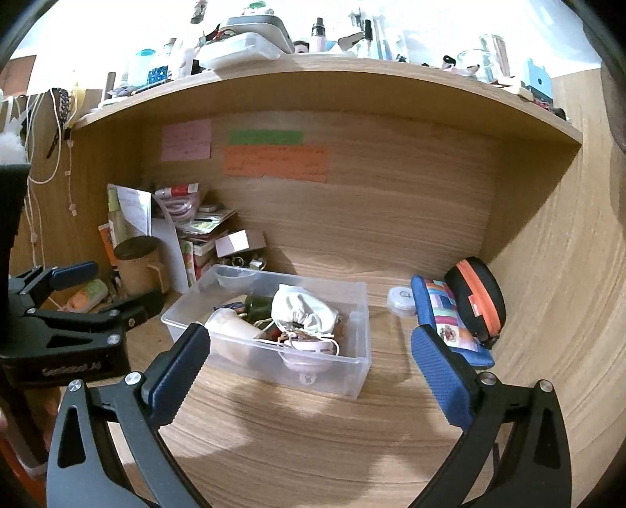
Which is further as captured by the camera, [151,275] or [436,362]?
[151,275]

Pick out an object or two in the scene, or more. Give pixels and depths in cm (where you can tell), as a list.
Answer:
- clear plastic bin (352, 360)
- blue patterned pencil case (446, 317): 31.1 cm
- brown mug (137, 266): 33.5 cm
- black-and-orange zip case (477, 297): 28.1 cm
- small white round case (401, 299): 42.1 cm
- white drawstring pouch (301, 307): 31.8 cm

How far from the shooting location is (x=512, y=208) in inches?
10.91

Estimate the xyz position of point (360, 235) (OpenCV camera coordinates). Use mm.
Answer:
(93, -43, 440)

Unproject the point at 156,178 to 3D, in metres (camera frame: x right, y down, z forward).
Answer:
(-0.377, -0.196, 0.480)

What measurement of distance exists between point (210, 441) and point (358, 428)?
16.7 cm

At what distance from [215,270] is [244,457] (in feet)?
0.993

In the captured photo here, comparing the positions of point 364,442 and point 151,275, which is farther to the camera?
point 151,275

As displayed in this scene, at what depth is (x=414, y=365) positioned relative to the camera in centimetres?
31.1

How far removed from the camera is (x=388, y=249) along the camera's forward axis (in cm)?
43.8

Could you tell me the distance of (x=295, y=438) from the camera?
209mm

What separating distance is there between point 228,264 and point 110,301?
0.276 m

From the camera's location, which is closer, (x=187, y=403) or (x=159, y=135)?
(x=187, y=403)

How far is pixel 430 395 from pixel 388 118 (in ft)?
1.409

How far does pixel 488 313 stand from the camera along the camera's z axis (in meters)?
0.262

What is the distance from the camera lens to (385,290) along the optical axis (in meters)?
0.471

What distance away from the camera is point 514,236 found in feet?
0.890

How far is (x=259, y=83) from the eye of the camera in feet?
0.751
